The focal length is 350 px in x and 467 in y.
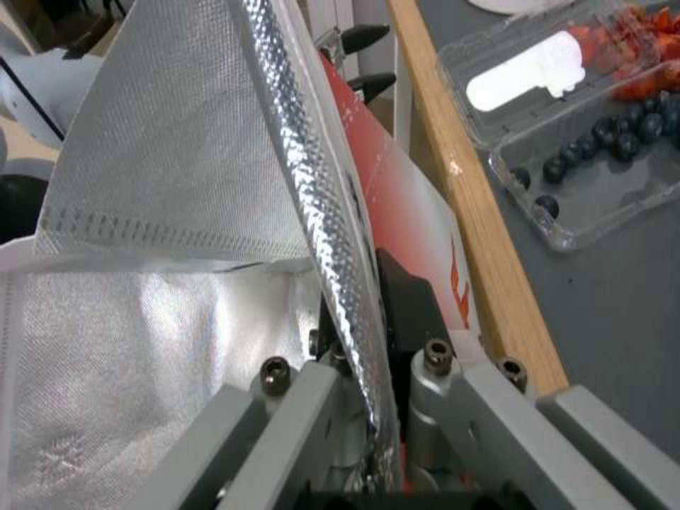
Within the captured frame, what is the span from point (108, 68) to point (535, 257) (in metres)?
0.299

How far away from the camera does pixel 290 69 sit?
87 millimetres

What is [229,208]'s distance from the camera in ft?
0.606

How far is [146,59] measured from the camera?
12.8 cm

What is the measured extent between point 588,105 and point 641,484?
345mm

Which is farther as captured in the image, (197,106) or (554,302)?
(554,302)

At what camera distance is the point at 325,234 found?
90 mm

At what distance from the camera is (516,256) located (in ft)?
0.938

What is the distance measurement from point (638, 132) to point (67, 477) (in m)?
0.487

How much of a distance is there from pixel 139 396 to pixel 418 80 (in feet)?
1.268

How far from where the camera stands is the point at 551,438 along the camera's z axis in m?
0.067

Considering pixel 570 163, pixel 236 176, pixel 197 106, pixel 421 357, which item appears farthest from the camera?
pixel 570 163

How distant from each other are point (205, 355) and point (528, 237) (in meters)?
0.267

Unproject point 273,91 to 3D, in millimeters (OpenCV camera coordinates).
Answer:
(-17, -32, 87)

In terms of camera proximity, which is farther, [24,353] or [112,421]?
[112,421]

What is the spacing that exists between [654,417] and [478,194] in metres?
0.179

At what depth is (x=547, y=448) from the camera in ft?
0.214

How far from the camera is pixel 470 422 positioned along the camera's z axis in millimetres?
81

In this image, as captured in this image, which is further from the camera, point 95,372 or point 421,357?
point 95,372

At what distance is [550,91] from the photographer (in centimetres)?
34.7

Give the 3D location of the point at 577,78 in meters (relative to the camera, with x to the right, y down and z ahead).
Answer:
(0.243, -0.137, 0.349)

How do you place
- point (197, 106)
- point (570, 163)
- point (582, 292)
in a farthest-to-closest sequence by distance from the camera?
point (570, 163) → point (582, 292) → point (197, 106)

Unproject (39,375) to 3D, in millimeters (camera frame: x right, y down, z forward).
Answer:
(-169, 51, 189)
